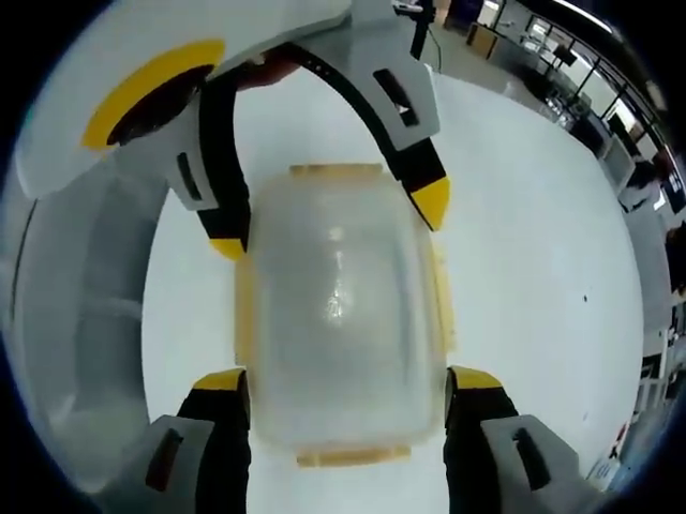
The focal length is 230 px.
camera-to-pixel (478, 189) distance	9.1 inches
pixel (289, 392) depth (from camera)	5.8 inches
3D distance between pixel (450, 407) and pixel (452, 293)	5.1 inches
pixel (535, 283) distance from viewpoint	7.7 inches
